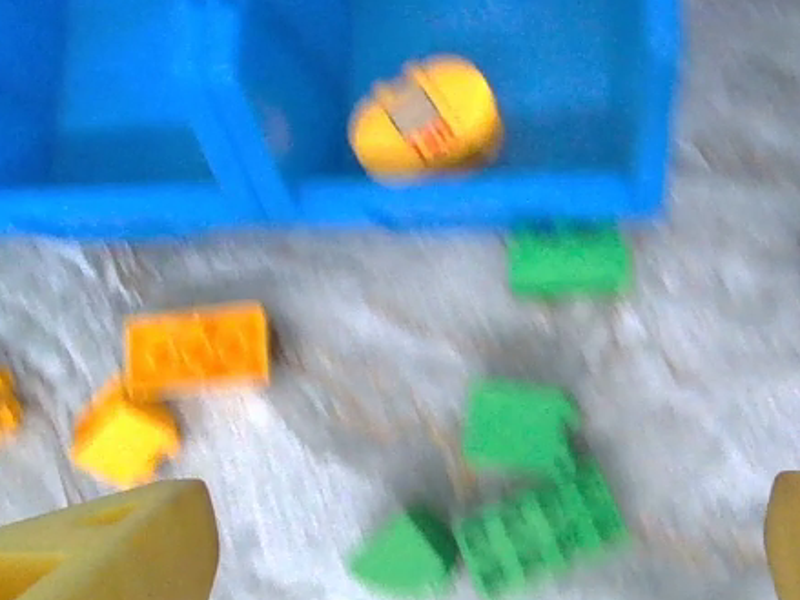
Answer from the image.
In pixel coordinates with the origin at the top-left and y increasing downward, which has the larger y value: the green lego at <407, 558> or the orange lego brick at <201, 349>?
the green lego
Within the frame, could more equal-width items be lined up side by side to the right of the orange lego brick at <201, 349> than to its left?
yes
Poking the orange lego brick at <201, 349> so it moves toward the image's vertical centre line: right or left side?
left
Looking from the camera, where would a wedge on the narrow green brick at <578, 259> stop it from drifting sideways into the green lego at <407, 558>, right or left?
left
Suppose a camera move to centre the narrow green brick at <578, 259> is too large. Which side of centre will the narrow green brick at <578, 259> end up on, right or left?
left
